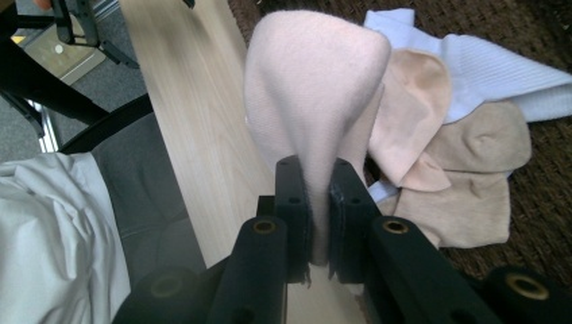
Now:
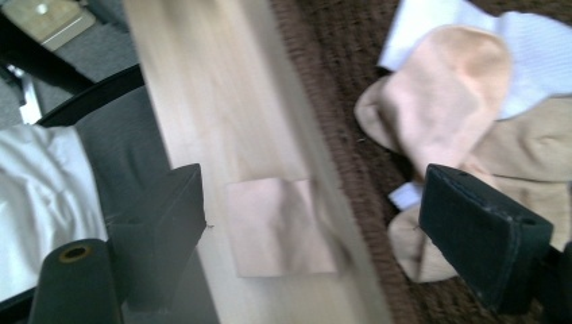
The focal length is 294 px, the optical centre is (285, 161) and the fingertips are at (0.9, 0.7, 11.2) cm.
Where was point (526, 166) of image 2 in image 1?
[469, 161]
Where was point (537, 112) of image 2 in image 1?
[475, 115]
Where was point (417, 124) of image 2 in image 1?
[378, 131]
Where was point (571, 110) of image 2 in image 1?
[500, 112]
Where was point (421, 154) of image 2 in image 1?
[382, 155]
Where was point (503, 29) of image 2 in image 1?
[446, 48]
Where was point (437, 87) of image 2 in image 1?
[391, 99]
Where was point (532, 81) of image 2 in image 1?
[470, 90]
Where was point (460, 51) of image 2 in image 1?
[409, 69]
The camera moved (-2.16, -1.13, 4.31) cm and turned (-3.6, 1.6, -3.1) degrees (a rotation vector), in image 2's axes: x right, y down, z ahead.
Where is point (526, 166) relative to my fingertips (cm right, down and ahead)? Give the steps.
Same point in image 1: (469, 161)
Lens distortion: small
With the camera's turn undone = (469, 161) rotated by (3.6, -1.6, 3.1) degrees = (458, 152)
Shift in x = 458 - 526 = -68 px
Pixels from centre = 458 - 285 = 173 px
Depth = (focal length × move right - pixels from centre × move ahead) / shift = (294 × (-2.16) - 173 × 4.31) / (-68) = (-635.04 - 745.63) / (-68) = -1380.67 / (-68) = 20.3 cm
Right of the camera ≈ 16.8 cm
Down from the camera ≈ 0.4 cm
From the fingertips = (right, down, depth) - fingertips = (16.8, 0.4, 20.3) - (0.9, 0.7, 11.2) = (15.9, -0.3, 9.1) cm
Between the fingers? no
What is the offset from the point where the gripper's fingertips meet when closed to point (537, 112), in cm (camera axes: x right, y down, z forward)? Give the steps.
Same point in image 1: (475, 115)
Lens distortion: small
With the camera's turn undone = (475, 115) rotated by (3.6, -1.6, 3.1) degrees = (468, 107)
Shift in x = 468 - 537 = -69 px
Pixels from centre = 468 - 285 = 183 px
Depth = (focal length × move right - pixels from centre × move ahead) / shift = (294 × (-2.16) - 183 × 4.31) / (-69) = (-635.04 - 788.73) / (-69) = -1423.77 / (-69) = 20.6 cm
Right of the camera ≈ 17.8 cm
Down from the camera ≈ -3.5 cm
From the fingertips = (right, down, depth) - fingertips = (17.8, -3.5, 20.6) - (0.9, 0.7, 11.2) = (16.9, -4.2, 9.4) cm
Between the fingers? no
